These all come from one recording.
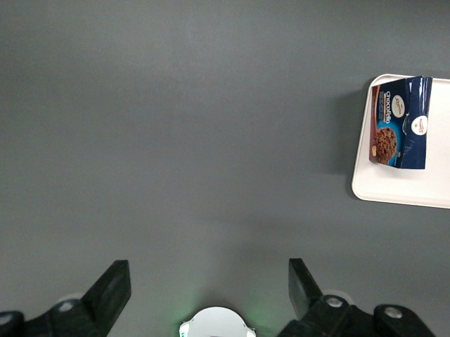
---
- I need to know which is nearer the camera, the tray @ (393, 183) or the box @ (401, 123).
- The box is in front.
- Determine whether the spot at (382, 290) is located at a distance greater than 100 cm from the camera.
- no
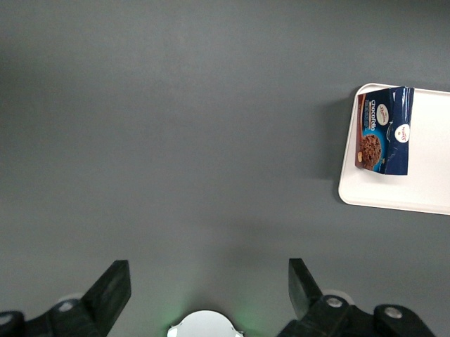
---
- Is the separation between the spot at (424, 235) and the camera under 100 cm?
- yes
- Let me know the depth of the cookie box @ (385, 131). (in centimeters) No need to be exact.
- Somewhere near 45 cm.
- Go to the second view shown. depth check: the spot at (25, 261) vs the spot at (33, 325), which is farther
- I'd go with the spot at (25, 261).
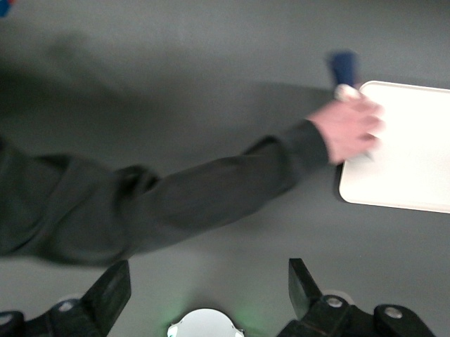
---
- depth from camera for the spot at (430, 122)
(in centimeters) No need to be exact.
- Looks like 51 cm.
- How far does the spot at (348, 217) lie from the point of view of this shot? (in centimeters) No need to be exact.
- Approximately 57 cm.
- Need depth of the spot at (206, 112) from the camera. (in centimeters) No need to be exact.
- Looks like 50 cm.
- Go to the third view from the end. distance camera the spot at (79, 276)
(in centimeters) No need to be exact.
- It's 66 cm away.
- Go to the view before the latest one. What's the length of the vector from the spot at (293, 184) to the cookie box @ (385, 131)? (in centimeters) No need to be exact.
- 19 cm or so.
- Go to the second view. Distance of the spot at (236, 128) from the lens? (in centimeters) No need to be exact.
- 54 cm or so.
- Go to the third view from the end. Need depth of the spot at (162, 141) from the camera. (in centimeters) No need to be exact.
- Maybe 58 cm.
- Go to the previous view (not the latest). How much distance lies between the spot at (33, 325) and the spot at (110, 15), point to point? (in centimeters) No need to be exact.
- 53 cm or so.
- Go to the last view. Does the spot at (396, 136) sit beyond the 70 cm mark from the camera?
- no
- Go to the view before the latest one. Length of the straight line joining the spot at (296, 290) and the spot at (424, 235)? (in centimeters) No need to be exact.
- About 60 cm.
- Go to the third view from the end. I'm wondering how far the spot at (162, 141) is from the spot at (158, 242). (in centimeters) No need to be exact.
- Roughly 24 cm in a straight line.
